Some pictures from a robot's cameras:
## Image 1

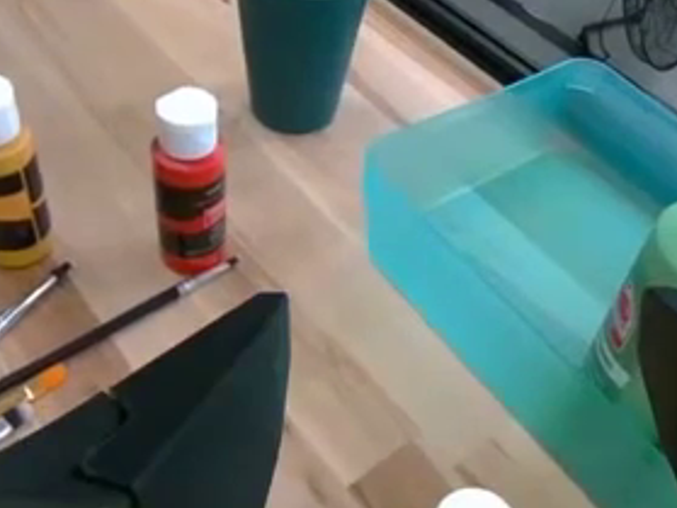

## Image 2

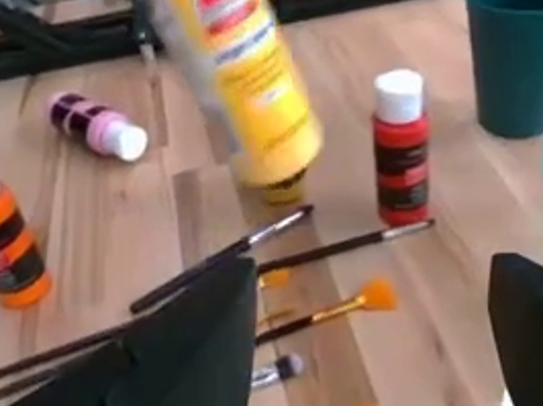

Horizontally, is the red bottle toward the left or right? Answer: Right.
